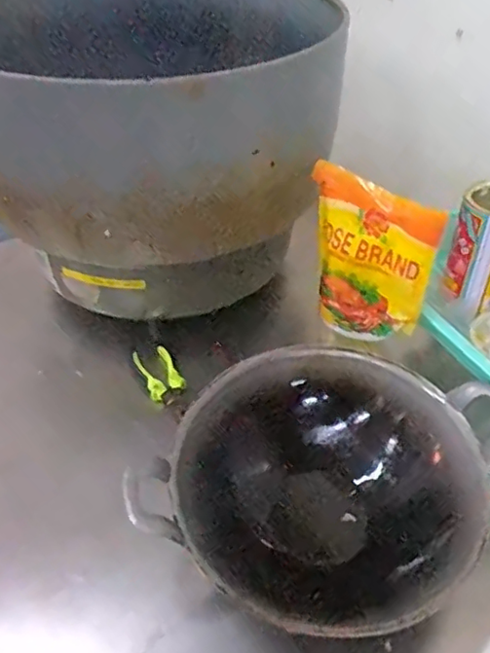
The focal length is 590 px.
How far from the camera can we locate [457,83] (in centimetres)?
110.7

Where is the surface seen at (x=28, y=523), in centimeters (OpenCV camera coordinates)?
(-31.9, 29.0, 89.8)

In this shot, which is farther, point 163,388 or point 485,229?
point 163,388

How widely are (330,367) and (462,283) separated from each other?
0.571 feet

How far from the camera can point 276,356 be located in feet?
2.125

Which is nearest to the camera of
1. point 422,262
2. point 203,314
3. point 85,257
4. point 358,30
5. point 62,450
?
point 422,262

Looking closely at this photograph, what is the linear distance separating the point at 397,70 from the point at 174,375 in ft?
2.457

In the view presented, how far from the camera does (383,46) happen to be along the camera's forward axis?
106.6 cm

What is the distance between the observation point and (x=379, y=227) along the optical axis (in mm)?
586

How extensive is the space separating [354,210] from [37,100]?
0.312 m

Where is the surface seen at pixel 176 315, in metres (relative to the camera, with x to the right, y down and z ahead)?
(-0.089, -0.015, 0.785)

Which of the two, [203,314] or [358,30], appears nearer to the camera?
[203,314]

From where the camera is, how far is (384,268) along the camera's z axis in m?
0.607

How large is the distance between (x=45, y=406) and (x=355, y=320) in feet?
1.553

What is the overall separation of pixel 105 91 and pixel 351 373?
36.6 cm

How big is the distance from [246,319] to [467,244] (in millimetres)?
322

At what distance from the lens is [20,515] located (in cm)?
89.9

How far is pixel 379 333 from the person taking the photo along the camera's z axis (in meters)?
0.655

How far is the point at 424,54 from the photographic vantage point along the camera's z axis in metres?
1.076

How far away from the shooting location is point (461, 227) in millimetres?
629

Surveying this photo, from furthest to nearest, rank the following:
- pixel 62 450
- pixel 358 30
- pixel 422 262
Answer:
pixel 358 30, pixel 62 450, pixel 422 262

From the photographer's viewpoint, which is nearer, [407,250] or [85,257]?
[407,250]

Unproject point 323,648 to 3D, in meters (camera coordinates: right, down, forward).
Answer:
(0.085, 0.343, 0.651)
